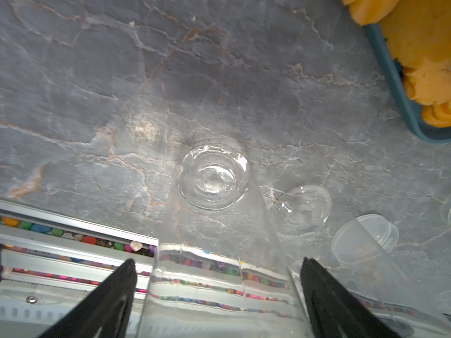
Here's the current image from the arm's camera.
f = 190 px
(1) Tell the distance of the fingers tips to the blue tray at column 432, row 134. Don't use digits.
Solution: One hundred eighty-four millimetres.
